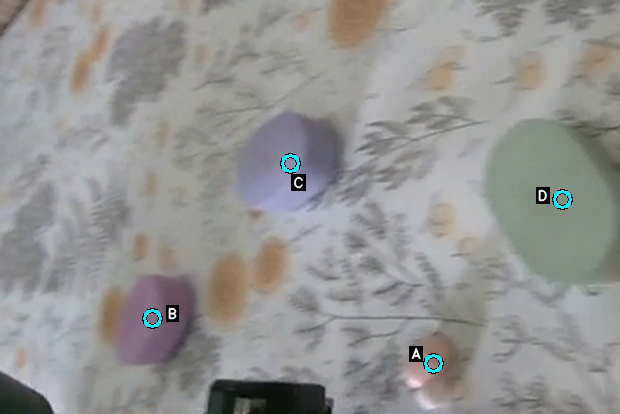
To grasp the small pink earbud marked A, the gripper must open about 24 mm.
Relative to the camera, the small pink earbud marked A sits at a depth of 273 mm.
